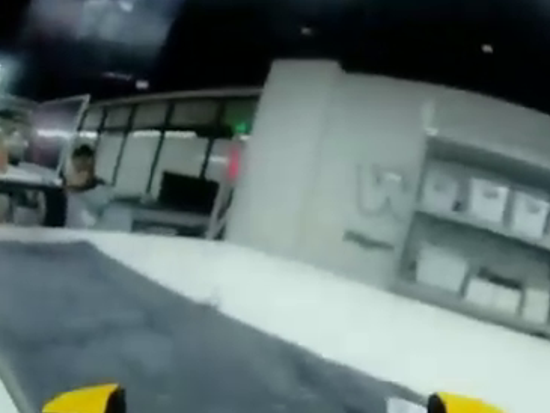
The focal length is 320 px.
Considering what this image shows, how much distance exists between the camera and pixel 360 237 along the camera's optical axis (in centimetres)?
280.4

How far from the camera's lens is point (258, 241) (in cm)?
310.0

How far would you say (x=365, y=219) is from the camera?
9.229 feet

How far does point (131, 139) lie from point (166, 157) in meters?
0.861

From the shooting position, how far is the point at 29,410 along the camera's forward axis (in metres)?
0.129

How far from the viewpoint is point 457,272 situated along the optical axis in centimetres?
207.9

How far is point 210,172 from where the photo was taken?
405.2cm

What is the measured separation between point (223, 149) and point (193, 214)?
137.2 cm

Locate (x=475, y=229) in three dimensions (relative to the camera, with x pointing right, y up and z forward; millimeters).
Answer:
(1733, -148, 2375)

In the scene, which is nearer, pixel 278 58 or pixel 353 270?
pixel 353 270

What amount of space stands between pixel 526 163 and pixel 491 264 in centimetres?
94.6

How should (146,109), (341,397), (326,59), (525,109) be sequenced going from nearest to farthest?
(341,397)
(525,109)
(326,59)
(146,109)

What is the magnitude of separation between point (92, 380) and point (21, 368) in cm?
6.3

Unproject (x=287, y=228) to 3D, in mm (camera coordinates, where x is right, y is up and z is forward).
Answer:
(115, -207, 3030)

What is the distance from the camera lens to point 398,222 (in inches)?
105.61

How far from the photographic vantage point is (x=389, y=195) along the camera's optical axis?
2.755 meters

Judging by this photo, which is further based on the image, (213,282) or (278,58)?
(278,58)

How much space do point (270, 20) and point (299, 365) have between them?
3.214 metres

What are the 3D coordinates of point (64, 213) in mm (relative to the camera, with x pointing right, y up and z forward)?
(-1937, -1, 2488)

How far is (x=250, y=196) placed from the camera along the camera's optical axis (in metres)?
3.156

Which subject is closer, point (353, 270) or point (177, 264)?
point (177, 264)

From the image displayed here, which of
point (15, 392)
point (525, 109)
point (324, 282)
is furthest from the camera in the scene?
point (525, 109)

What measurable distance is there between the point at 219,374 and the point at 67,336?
15.7 centimetres
